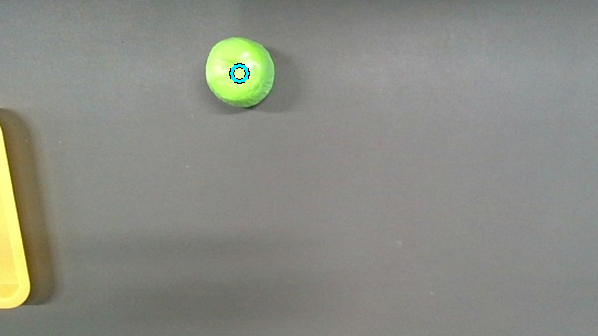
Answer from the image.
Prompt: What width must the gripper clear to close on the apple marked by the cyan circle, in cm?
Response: About 7.9 centimeters, judging by the image.

